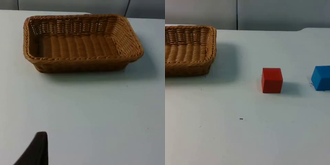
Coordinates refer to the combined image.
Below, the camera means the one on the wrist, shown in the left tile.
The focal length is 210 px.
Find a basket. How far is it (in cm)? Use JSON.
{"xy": [82, 42], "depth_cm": 64.4}
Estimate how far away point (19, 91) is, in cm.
51.3
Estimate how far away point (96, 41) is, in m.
0.651
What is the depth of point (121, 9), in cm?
80.2
